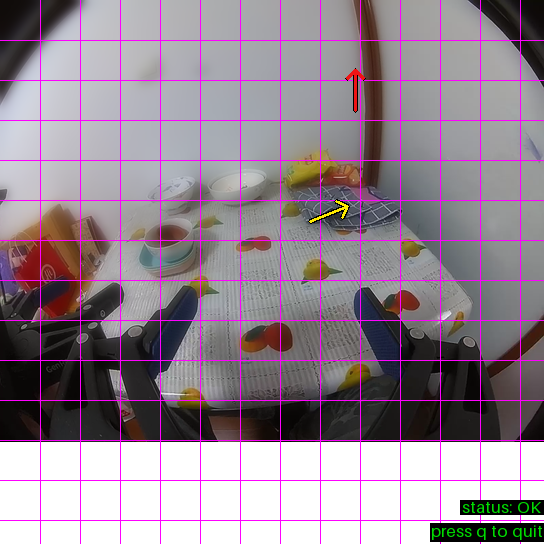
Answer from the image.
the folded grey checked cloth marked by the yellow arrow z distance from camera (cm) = 55.3
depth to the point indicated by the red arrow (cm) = 58.2
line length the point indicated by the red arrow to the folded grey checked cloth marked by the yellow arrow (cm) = 55.9
